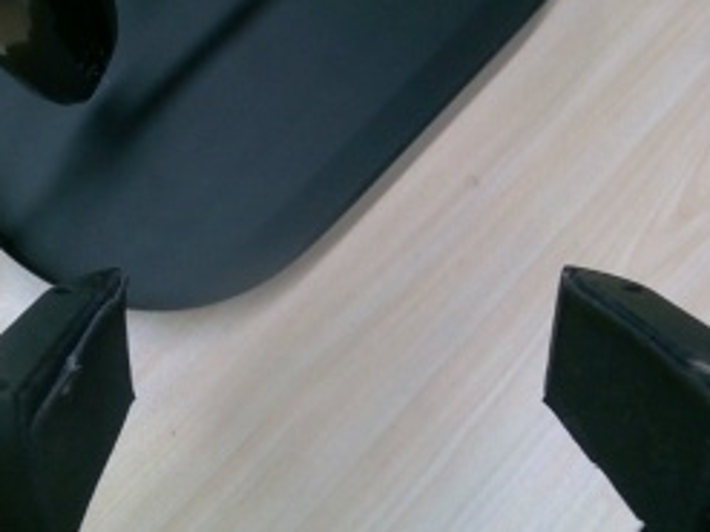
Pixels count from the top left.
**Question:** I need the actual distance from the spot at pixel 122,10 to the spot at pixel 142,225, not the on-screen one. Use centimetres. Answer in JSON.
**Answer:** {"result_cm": 9}

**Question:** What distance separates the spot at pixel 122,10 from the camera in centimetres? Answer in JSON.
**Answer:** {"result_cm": 24}

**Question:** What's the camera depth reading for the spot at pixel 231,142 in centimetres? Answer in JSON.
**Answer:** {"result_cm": 25}

